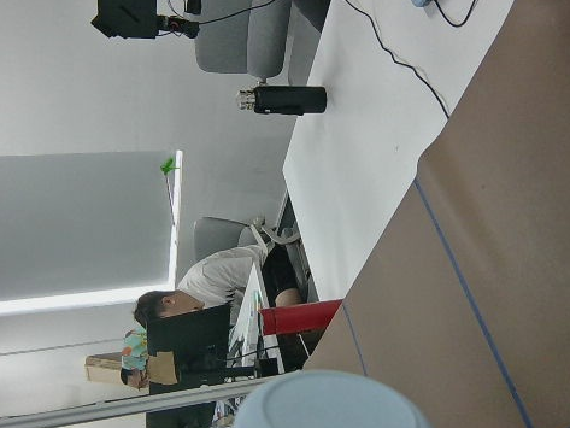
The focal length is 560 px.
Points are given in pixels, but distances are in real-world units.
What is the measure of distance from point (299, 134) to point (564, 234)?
1142 millimetres

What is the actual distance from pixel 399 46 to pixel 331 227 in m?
0.541

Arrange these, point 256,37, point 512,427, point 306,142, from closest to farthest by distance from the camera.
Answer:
point 512,427 < point 306,142 < point 256,37

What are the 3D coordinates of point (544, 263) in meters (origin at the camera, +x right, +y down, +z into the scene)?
(0.280, 0.053, 0.592)

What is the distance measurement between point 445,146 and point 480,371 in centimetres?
30.1

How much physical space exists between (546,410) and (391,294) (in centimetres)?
36.0

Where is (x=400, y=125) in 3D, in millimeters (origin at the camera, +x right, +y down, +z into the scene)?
(225, -171, 1074)

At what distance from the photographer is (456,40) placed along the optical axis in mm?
885

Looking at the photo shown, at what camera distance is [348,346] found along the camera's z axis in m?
1.135

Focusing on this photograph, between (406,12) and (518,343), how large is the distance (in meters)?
0.653

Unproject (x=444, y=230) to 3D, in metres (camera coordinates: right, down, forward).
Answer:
(0.222, 0.024, 0.772)

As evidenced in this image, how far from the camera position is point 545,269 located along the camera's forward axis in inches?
23.25

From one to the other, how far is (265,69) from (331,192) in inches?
55.49

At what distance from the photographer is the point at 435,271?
0.800 meters

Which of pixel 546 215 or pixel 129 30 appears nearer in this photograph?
pixel 546 215

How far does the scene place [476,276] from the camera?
709mm

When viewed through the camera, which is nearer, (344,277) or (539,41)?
(539,41)

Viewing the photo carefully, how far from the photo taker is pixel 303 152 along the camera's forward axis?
1.633 m

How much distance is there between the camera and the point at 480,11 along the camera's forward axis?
0.825 metres

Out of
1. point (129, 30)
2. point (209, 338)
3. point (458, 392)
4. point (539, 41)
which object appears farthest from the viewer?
point (209, 338)

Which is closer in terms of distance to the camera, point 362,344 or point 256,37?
point 362,344

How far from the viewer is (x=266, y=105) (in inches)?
54.74

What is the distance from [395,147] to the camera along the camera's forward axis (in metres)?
1.101
